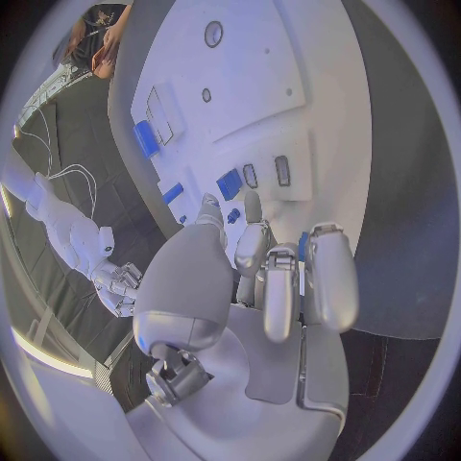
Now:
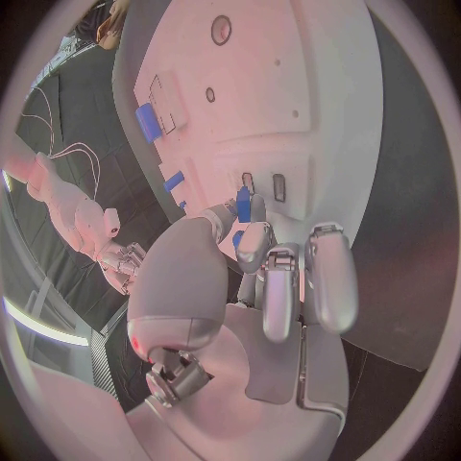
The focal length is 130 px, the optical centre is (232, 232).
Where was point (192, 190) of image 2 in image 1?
[192, 200]
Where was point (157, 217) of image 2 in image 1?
[157, 242]
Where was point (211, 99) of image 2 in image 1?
[207, 99]
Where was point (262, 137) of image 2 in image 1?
[260, 125]
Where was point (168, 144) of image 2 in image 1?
[166, 158]
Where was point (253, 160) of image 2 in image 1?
[252, 150]
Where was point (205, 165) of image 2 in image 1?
[204, 170]
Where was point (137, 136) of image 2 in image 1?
[135, 159]
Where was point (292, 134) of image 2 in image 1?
[288, 115]
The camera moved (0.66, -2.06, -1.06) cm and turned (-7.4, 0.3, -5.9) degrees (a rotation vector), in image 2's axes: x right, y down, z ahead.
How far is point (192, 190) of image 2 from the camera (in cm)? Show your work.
Same point in image 1: (192, 200)
Lens distortion: too large to triangulate
Depth: about 23.8 cm
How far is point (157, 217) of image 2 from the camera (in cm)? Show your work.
Same point in image 1: (157, 242)
Lens distortion: too large to triangulate
Depth: about 114.6 cm
